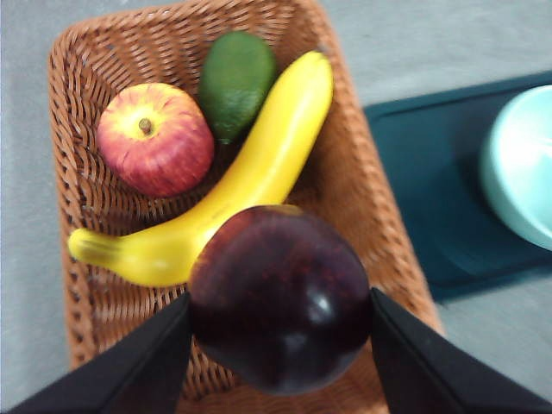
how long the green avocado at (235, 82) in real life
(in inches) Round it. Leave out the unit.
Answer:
3
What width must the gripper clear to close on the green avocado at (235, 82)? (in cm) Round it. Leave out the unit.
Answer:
5
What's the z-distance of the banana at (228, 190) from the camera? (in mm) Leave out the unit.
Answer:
253
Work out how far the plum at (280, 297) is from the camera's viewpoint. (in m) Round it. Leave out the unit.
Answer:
0.10
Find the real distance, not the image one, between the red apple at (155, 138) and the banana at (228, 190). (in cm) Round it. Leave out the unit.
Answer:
5
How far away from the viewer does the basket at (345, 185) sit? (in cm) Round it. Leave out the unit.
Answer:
27
